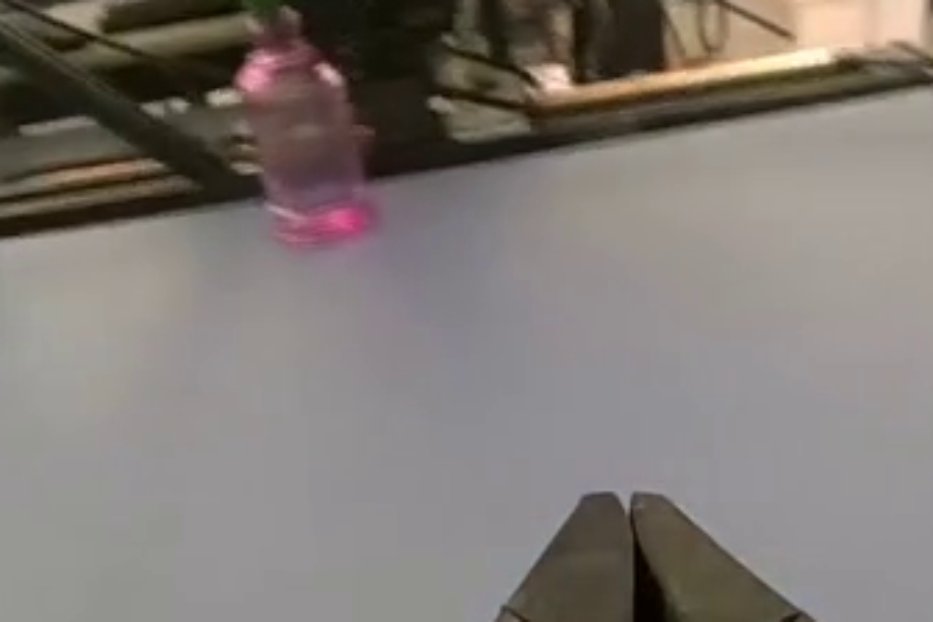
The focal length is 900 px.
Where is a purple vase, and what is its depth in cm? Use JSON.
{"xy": [292, 87], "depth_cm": 49.9}
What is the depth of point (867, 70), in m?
0.676
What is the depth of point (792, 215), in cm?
51.5
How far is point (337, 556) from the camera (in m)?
0.309
